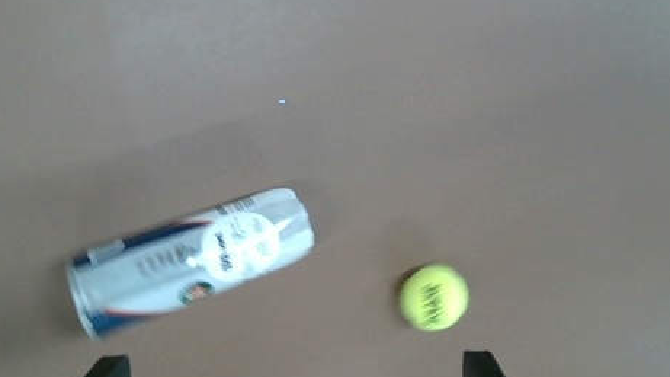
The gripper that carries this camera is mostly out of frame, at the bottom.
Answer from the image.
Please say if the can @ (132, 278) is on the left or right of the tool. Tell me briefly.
It's left for the can @ (132, 278).
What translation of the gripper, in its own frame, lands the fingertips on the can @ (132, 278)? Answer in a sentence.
Move the gripper 156 mm left, 78 mm down and 303 mm forward.
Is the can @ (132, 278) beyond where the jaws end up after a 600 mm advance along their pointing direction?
No
